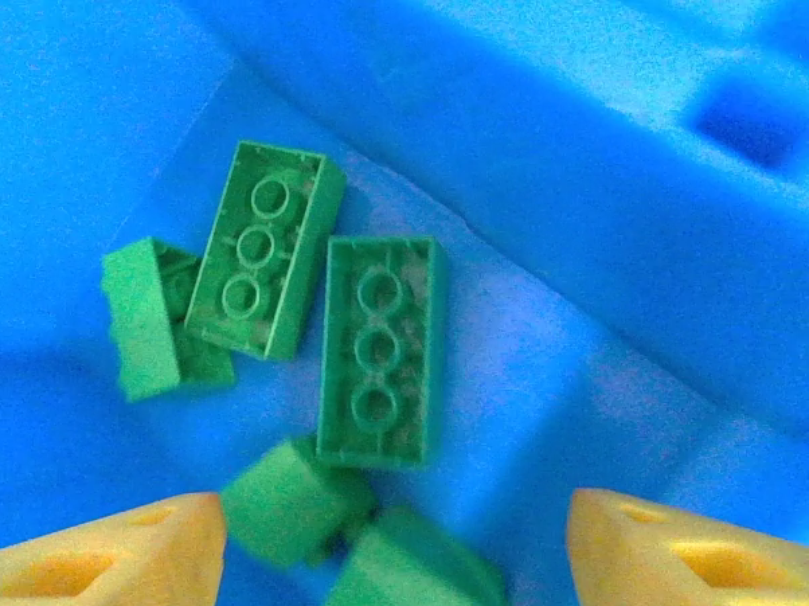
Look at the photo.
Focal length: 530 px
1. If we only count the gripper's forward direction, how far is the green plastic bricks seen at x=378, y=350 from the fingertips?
roughly 6.5 centimetres
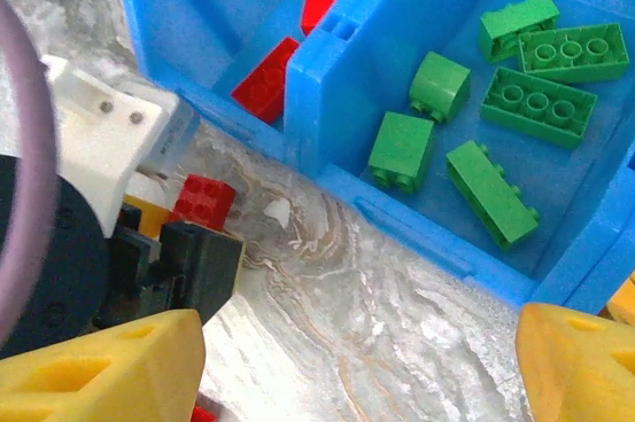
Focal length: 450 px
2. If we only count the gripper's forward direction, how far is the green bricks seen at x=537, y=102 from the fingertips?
roughly 20.4 centimetres
